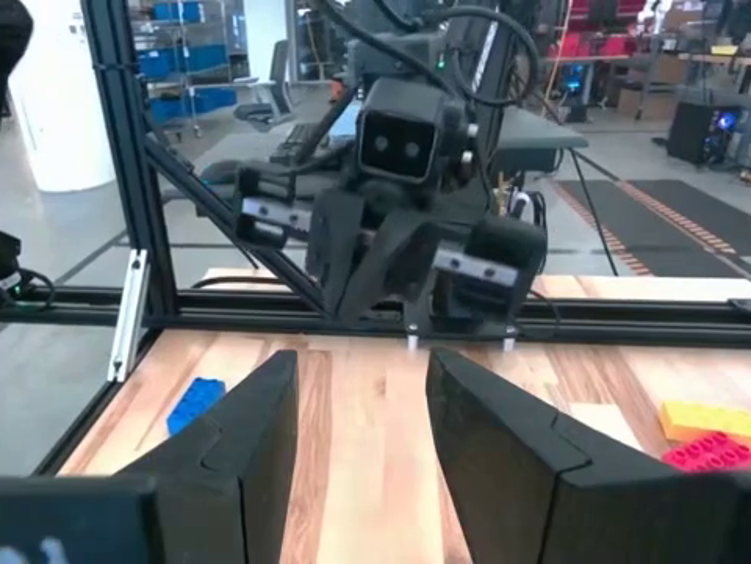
(1) fingers to the red block located at <712, 453> how far
(Unit: metres) Round it.
Solution: 0.43 m
